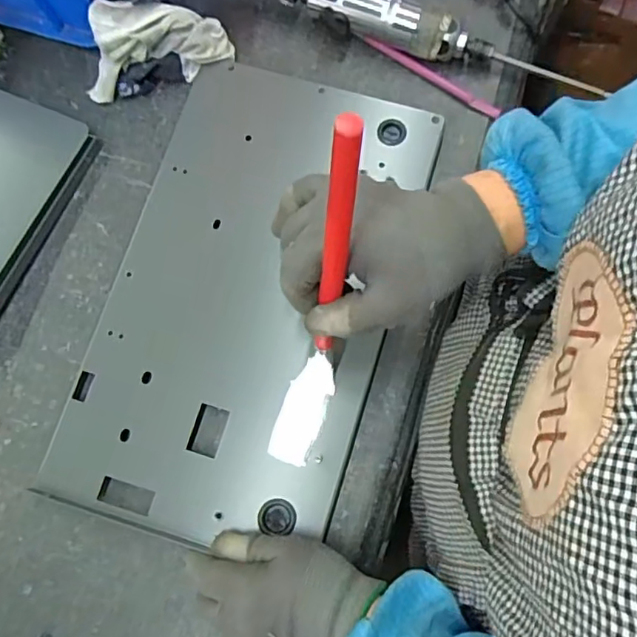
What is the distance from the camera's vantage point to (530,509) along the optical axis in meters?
0.229

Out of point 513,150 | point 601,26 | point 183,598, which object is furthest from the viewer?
point 601,26

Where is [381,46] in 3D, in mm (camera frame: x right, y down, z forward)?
(62, -265, 550)

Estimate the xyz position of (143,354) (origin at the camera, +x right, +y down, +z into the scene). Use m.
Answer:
(-0.150, 0.031, 0.484)

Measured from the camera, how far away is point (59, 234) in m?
0.533

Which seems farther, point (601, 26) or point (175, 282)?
point (601, 26)

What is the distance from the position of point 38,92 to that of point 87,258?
19.3cm

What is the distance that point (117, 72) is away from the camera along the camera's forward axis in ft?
1.787

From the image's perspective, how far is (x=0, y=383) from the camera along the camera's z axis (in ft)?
1.658

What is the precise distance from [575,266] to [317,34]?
43.1cm

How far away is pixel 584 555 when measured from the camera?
0.182m

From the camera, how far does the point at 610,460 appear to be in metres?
0.183

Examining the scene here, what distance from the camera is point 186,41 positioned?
0.526 meters

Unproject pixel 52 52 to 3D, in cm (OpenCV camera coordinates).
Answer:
(-27.4, -27.3, 59.0)

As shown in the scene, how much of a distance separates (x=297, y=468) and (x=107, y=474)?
156 millimetres

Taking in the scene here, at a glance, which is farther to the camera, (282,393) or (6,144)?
(6,144)

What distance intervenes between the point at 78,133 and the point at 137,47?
0.322 feet

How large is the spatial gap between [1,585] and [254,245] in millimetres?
351

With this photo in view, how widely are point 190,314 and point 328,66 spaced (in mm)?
283

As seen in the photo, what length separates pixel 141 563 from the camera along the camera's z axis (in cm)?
45.9

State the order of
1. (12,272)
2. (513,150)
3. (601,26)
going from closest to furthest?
(513,150) → (12,272) → (601,26)

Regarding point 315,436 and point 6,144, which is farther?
point 6,144

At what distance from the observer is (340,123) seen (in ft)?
0.716
